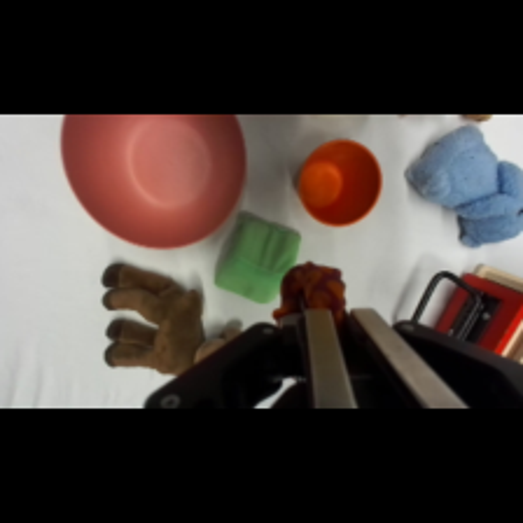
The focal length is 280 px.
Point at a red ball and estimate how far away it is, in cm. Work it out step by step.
Position in the image: (309, 283)
Edge pixels: (280, 289), (343, 294)
Apparent size = √((343 − 280)² + (294 − 289)²) = 63 px
Real size ≈ 3.2 cm
Distance = focal length × real size ÷ apparent size = 280 × 3.2 ÷ 63 = 14.2 cm
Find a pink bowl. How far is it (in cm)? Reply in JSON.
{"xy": [152, 176], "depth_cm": 33.1}
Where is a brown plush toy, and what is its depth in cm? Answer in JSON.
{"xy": [152, 321], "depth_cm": 32.3}
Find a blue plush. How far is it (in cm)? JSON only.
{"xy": [472, 180], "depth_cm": 30.0}
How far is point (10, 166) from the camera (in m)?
0.323
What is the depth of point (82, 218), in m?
0.341
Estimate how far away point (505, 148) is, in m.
0.345
